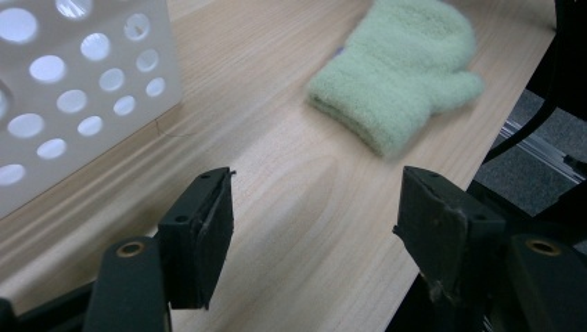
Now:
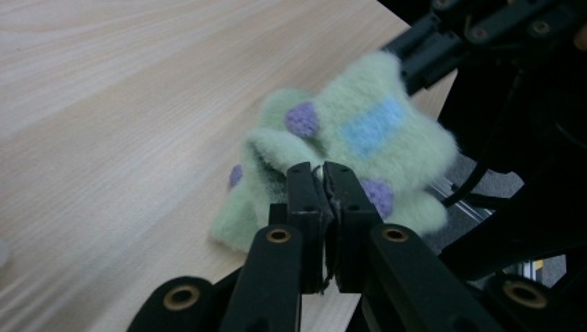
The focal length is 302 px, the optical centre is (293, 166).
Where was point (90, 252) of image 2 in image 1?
[235, 104]
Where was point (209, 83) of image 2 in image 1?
out of view
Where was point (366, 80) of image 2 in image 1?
moved
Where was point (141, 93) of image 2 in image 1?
out of view
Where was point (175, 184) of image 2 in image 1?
[295, 62]
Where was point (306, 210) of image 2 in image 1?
on the gripper
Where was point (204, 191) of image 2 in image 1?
[321, 69]
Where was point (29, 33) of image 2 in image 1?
out of view
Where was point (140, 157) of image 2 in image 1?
[265, 41]
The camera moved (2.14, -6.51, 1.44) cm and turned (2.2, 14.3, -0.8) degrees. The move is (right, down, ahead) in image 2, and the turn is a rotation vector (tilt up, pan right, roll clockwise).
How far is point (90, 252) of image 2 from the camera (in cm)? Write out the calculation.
Match in image 1: (235, 104)
Lens distortion: small
Without the rotation = (235, 104) rotated by (-2.2, -14.3, 0.8) degrees = (153, 110)
Disparity in y = 110 - 252 = -142 px
Pixels from centre = 110 - 166 = -56 px
Depth = (focal length * move down - pixels from centre * move ahead) / disparity = (302 * (-6.51) - (-56) * 1.44) / (-142) = (-1966.02 - (-80.64)) / (-142) = -1885.38 / (-142) = 13.3 cm
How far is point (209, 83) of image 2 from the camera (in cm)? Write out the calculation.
Match in image 1: out of view, so can't triangulate
Estimated depth ≈ 20.7 cm
